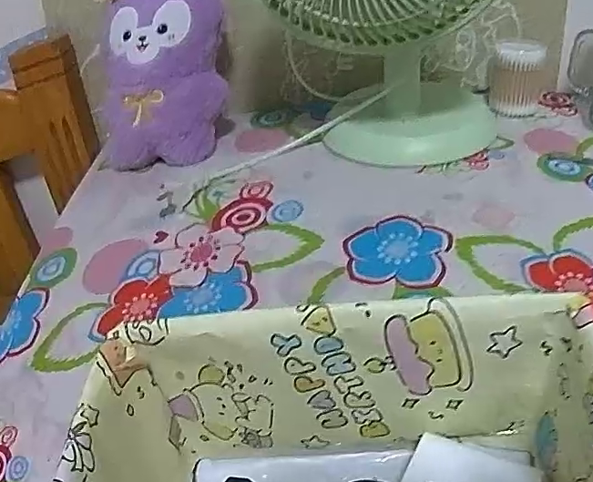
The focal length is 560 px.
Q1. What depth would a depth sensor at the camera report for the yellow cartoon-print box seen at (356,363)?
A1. The camera is 21.8 centimeters from the yellow cartoon-print box seen at (356,363).

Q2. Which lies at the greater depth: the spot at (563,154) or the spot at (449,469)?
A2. The farther one is the spot at (563,154).

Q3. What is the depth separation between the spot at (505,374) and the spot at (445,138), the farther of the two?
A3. The spot at (445,138) sits 27.9 centimeters further back.

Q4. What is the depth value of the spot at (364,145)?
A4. Its depth is about 50.6 centimeters.

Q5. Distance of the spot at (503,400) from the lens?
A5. Roughly 21.9 centimeters.

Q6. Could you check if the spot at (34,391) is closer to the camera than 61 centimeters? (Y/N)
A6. Y.

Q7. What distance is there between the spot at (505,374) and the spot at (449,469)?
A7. Roughly 4.6 centimeters in a straight line.

